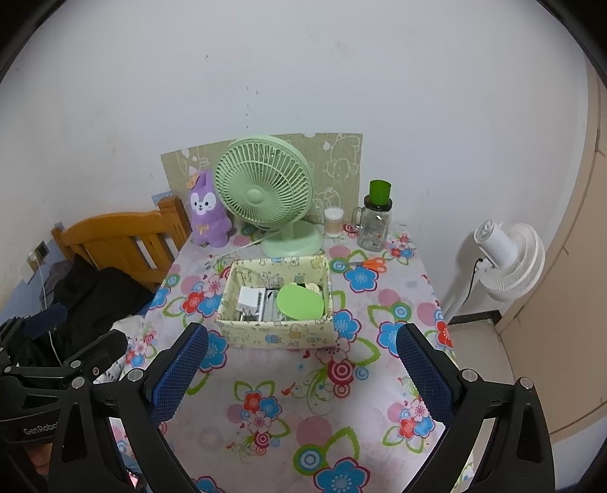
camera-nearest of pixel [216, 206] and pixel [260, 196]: Pixel [260, 196]
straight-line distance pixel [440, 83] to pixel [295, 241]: 24.0 inches
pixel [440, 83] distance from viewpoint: 15.8 inches
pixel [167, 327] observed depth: 18.2 inches
